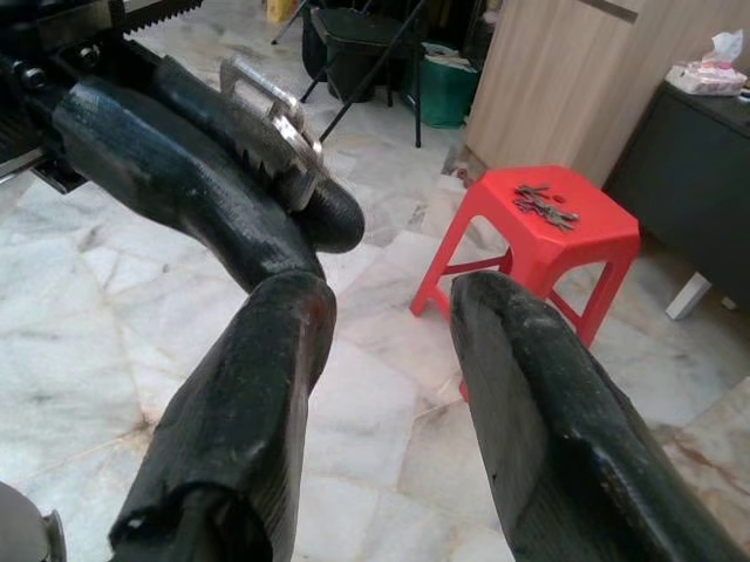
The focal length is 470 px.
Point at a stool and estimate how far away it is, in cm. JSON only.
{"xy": [543, 252], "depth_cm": 84.6}
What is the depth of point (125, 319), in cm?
110.3
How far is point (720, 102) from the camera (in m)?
1.204
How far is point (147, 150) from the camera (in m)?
0.111
